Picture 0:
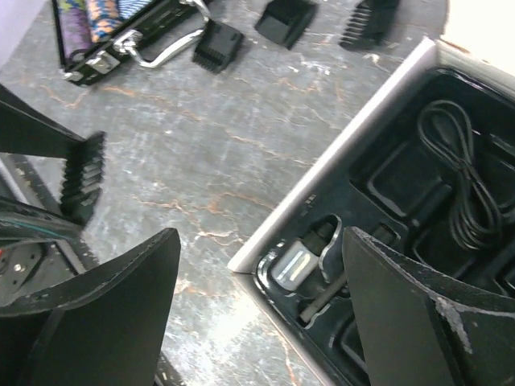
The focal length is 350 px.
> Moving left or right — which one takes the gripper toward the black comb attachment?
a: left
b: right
a
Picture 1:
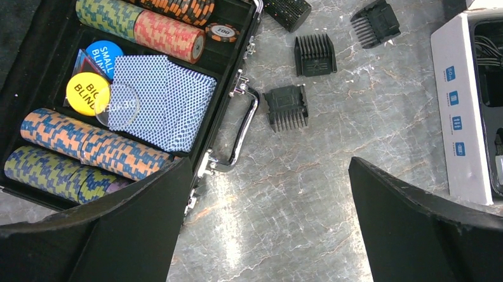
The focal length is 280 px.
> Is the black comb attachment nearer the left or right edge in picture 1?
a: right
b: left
a
